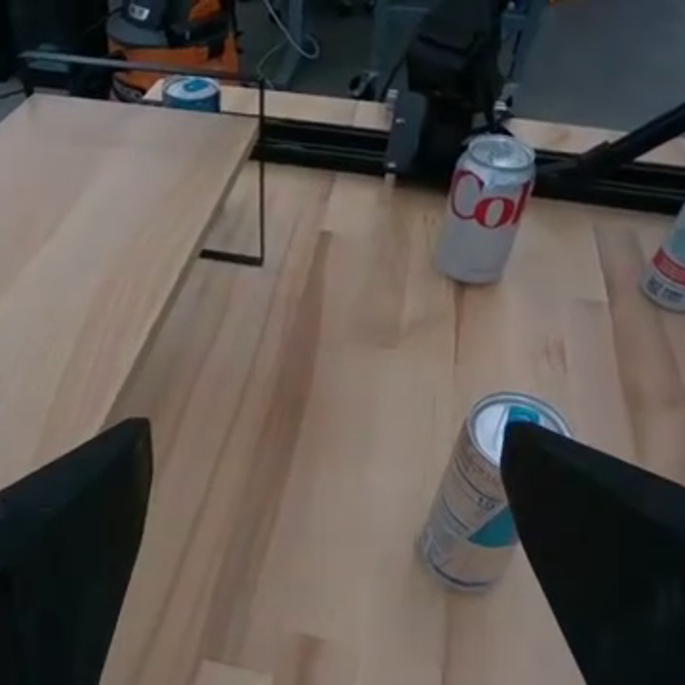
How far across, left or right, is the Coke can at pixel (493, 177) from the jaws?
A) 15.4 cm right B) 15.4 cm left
A) 15.4 cm right
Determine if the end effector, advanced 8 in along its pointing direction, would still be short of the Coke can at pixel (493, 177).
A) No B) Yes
B) Yes
